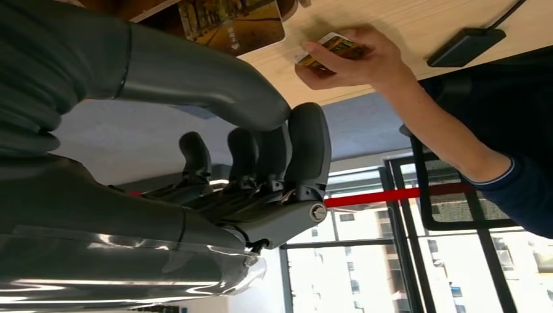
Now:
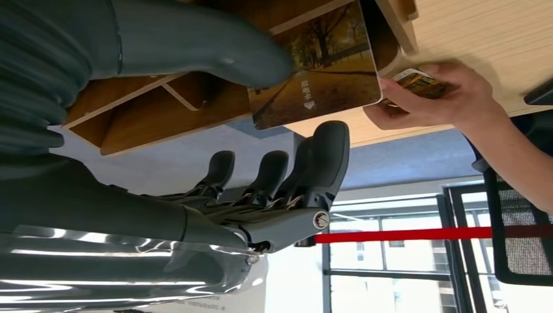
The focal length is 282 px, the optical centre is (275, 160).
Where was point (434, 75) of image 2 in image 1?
[352, 38]
